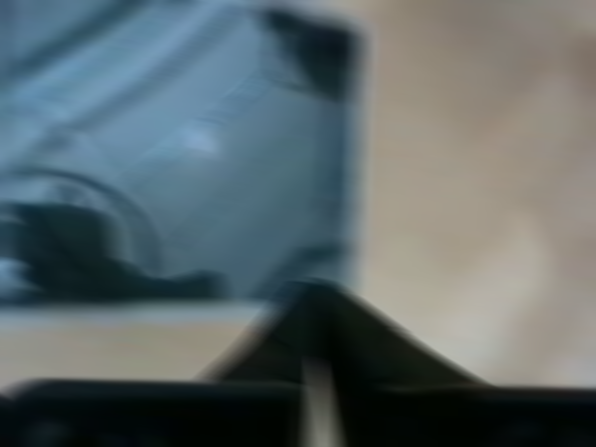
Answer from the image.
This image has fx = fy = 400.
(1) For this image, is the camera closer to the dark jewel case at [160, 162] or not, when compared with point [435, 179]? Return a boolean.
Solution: True
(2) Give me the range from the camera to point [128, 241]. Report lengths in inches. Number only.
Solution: 5.5
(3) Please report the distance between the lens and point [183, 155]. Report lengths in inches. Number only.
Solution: 6.0
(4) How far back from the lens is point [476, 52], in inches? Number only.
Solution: 9.7
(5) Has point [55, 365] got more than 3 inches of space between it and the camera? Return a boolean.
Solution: True
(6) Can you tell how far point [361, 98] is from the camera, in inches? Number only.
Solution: 7.9
